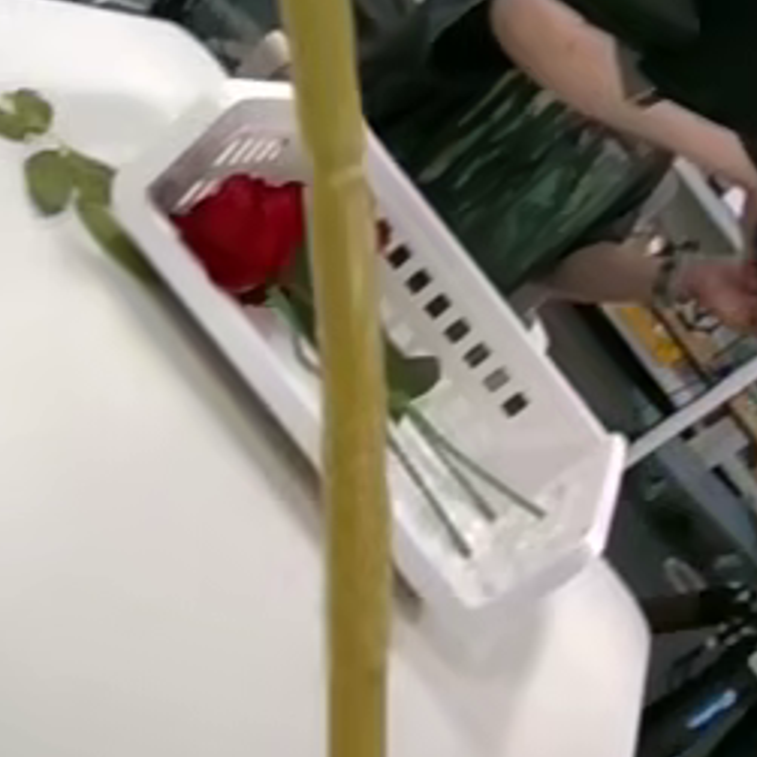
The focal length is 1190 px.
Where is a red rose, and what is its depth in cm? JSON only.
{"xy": [245, 239], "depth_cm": 71.7}
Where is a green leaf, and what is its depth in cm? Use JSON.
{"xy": [49, 179], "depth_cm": 70.8}
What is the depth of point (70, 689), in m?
0.469
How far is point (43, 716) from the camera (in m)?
0.448
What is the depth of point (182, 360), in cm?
70.6
